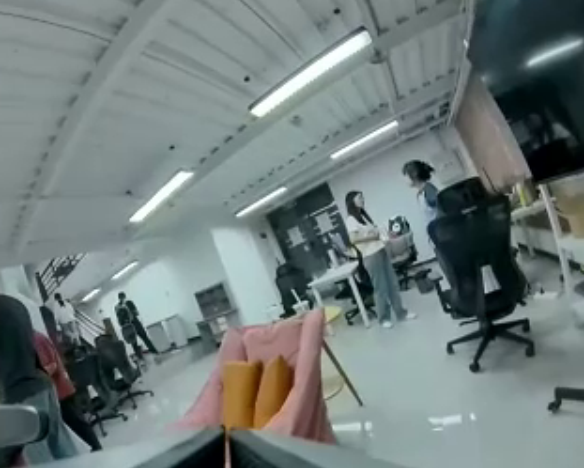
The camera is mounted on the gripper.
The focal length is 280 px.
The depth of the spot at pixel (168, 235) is 4.402 m.
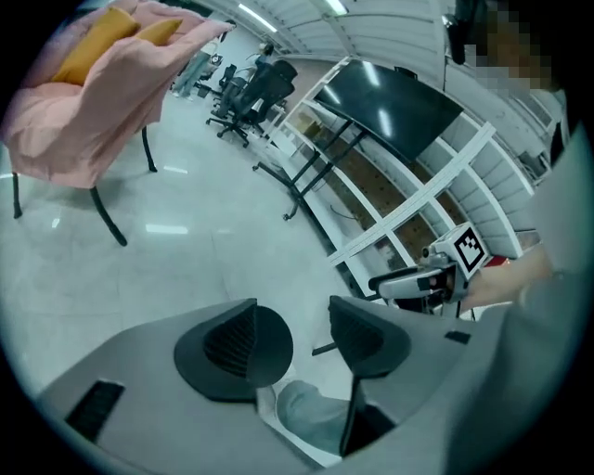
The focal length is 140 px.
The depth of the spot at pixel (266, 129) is 2.946 m.
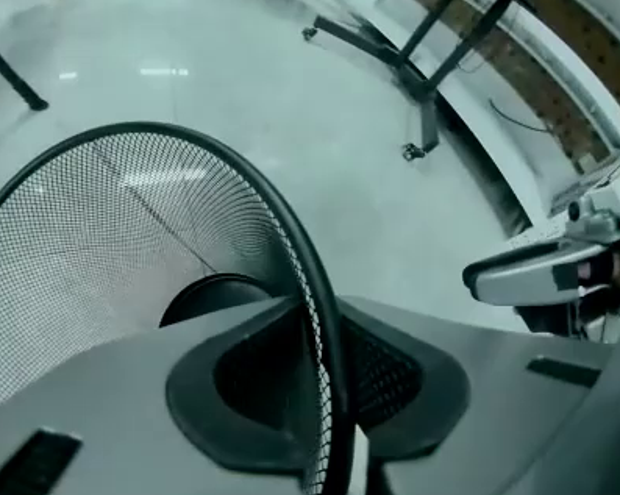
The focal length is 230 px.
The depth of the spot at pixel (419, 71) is 0.797 m.
